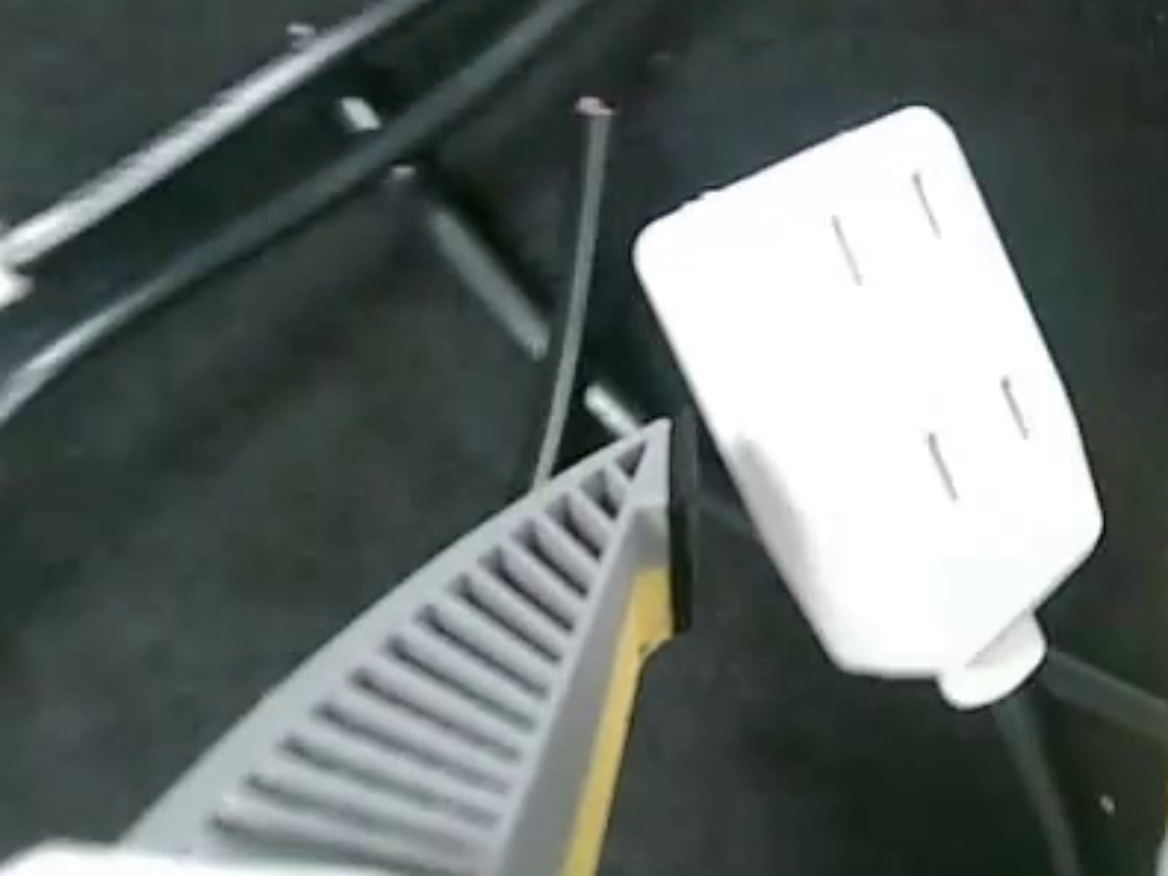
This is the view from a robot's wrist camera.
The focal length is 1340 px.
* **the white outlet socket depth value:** 12.8 centimeters.
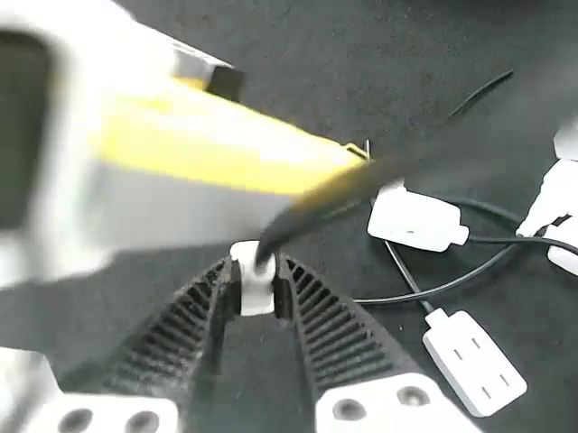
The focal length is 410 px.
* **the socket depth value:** 22.1 centimeters.
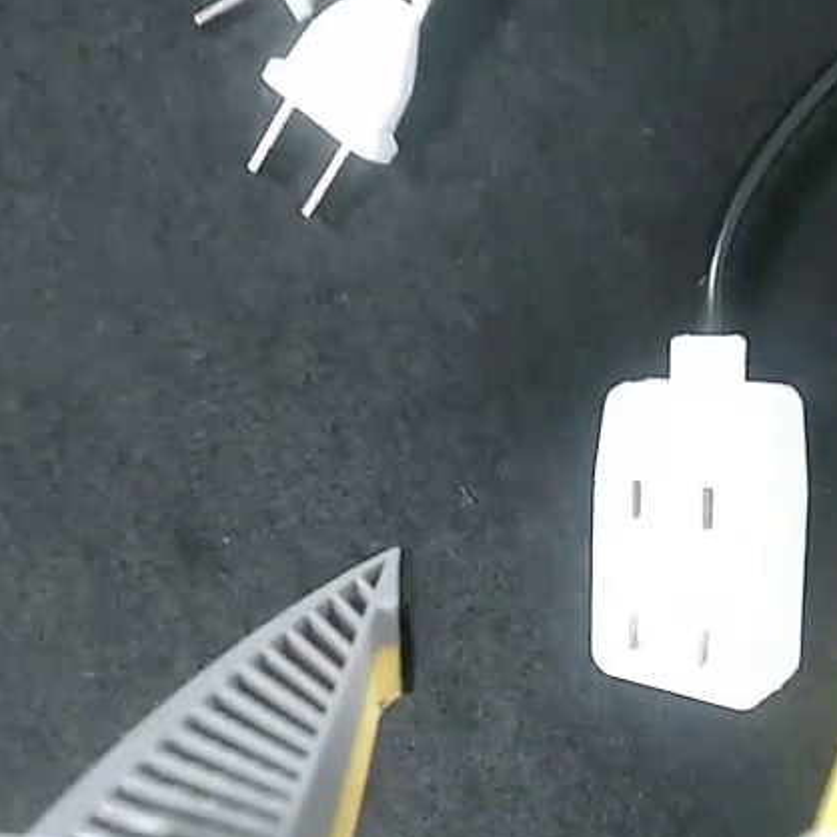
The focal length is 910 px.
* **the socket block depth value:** 14.3 centimeters.
